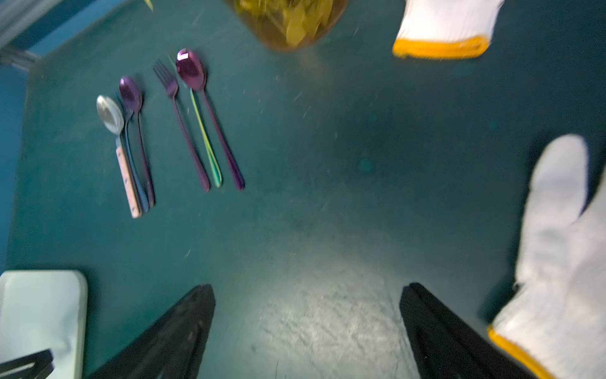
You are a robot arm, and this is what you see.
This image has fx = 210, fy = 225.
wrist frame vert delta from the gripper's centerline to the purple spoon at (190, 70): 8.7 centimetres up
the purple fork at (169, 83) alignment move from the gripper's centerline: 22.1 centimetres left, 7.0 centimetres up
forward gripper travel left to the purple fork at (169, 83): 30.8 centimetres
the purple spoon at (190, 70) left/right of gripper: Left
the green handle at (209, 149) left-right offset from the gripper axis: 13.4 centimetres left
